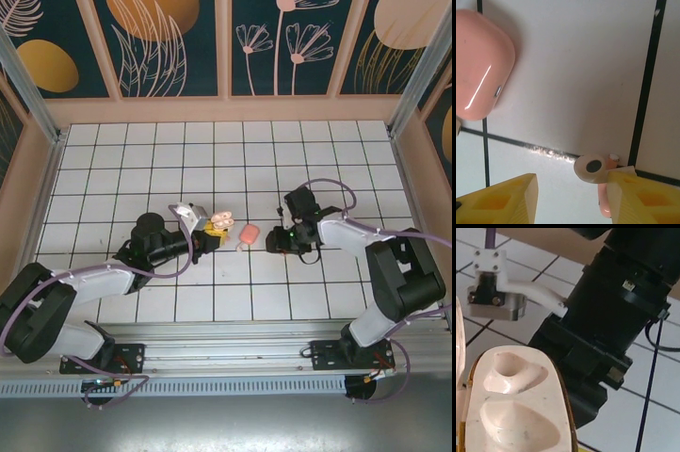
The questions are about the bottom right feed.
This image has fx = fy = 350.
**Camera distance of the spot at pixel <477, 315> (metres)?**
0.253 m

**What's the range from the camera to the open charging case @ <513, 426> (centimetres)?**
7.3 cm

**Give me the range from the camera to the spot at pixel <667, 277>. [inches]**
9.3 in

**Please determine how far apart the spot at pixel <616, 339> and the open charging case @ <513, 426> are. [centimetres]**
17.7 cm

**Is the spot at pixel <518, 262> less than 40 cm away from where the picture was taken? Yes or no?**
no

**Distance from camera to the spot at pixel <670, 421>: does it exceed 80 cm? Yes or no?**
no

